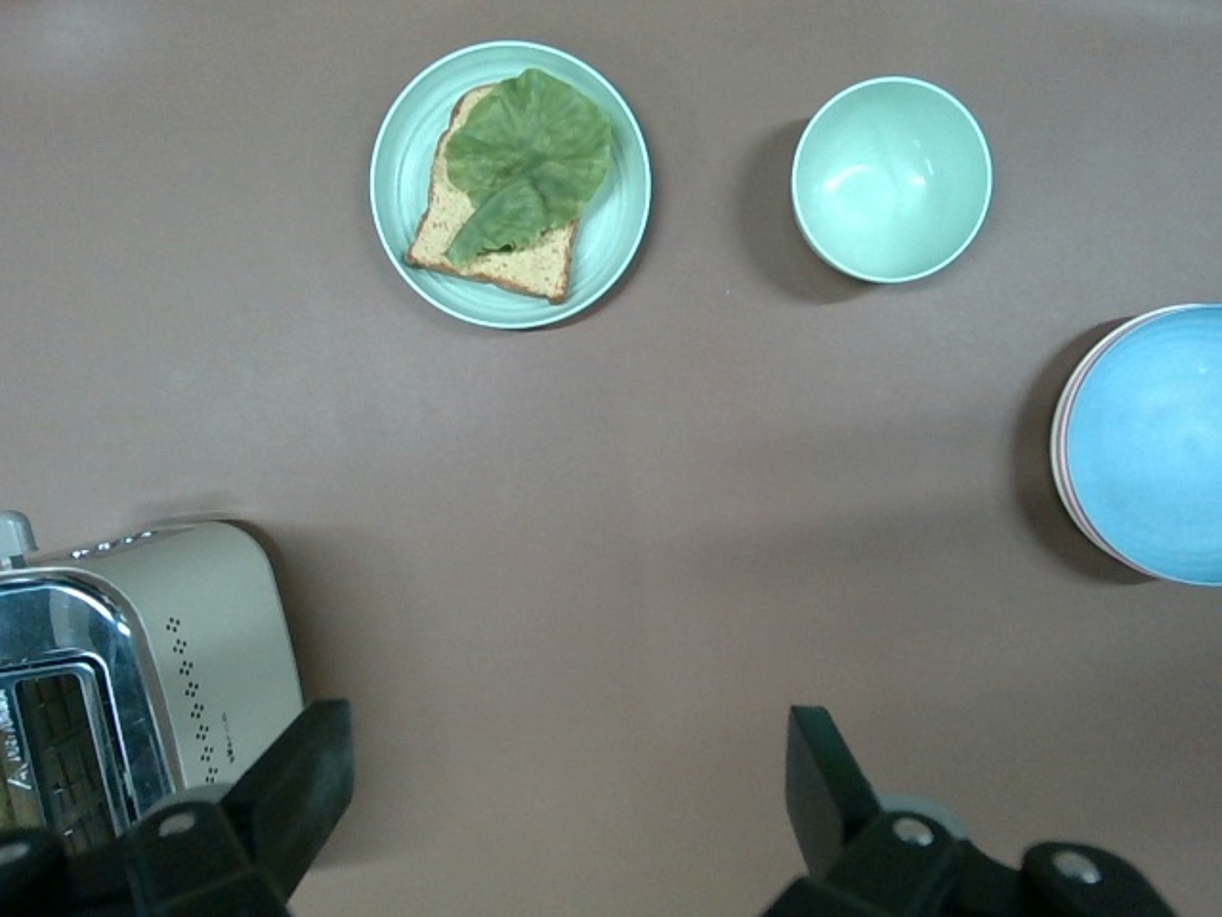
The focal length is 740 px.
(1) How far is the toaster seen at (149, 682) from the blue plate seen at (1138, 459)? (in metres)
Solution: 0.668 metres
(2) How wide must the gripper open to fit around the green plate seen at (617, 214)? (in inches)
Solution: 7.9 inches
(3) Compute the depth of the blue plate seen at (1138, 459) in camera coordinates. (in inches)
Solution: 21.5 inches
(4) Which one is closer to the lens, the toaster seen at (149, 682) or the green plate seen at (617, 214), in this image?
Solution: the toaster
